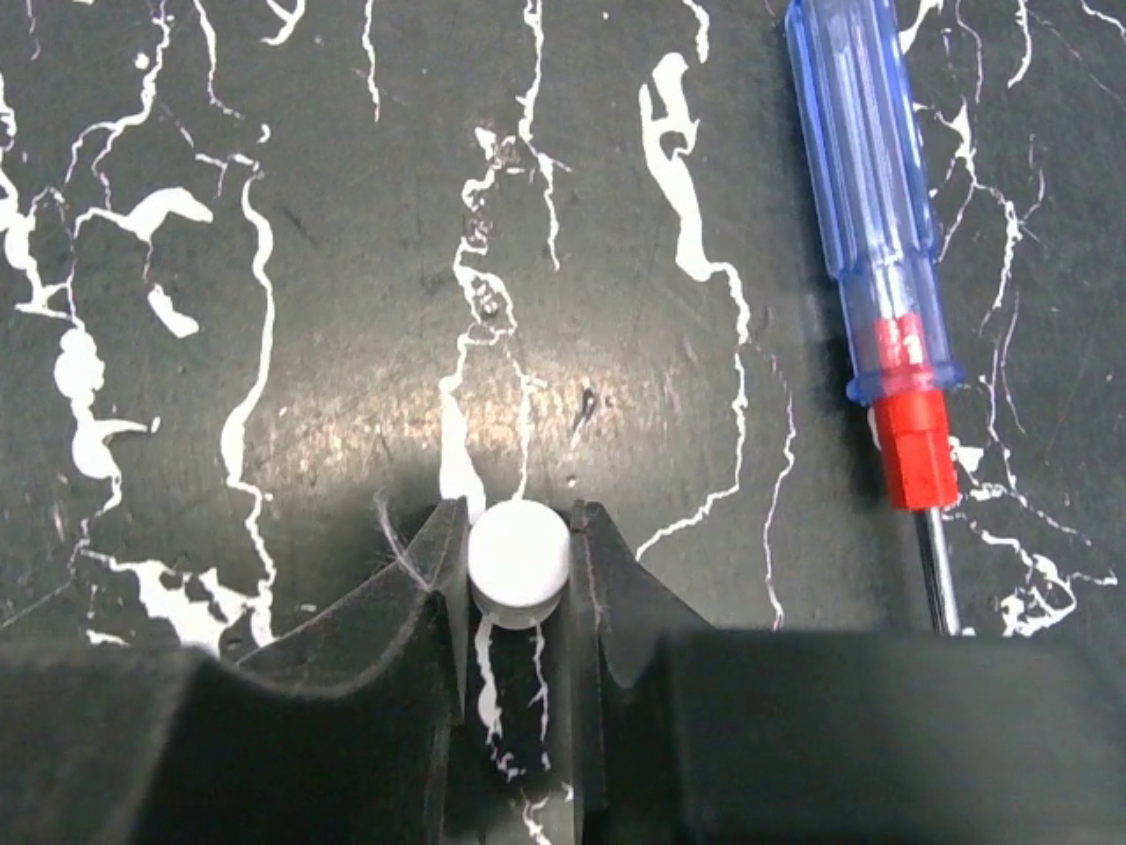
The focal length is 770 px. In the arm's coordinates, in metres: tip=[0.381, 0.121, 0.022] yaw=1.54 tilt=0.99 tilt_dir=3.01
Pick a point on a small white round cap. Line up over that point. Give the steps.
Small white round cap: at (518, 532)
Going straight down, the gripper lands at: (524, 520)
Gap right in the image ≈ -0.003 m
Gap up in the image ≈ -0.002 m
Image right, in the arm's axes = (cos(yaw), sin(yaw)) = (cos(1.54), sin(1.54)) = (0.031, 1.000)
Image up, in the arm's axes = (-sin(yaw), cos(yaw)) = (-1.000, 0.031)
Move = gap right × image right + gap up × image up = -0.003 × (0.031, 1.000) + (-0.002) × (-1.000, 0.031) = (0.002, -0.003) m
Goal = tip + move = (0.381, 0.121) + (0.002, -0.003) = (0.383, 0.118) m
Distance to move = √(0.002² + (-0.003)²) = 0.004 m
Lined up before moving (within 0.02 m)? 0.004 < 0.02, so yes
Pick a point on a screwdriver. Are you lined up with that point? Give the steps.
Screwdriver: at (861, 132)
Going straight down, the gripper lands at: (524, 520)
Gap right in the image ≈ 0.072 m
Gap up in the image ≈ 0.083 m
Image right, in the arm's axes = (cos(yaw), sin(yaw)) = (cos(1.54), sin(1.54)) = (0.031, 1.000)
Image up, in the arm's axes = (-sin(yaw), cos(yaw)) = (-1.000, 0.031)
Move = gap right × image right + gap up × image up = 0.072 × (0.031, 1.000) + 0.083 × (-1.000, 0.031) = (-0.081, 0.075) m
Goal = tip + move = (0.381, 0.121) + (-0.081, 0.075) = (0.300, 0.196) m
Distance to move = √((-0.081)² + 0.075²) = 0.110 m
Lined up (within 0.02 m)? 0.110 ≥ 0.02, so no
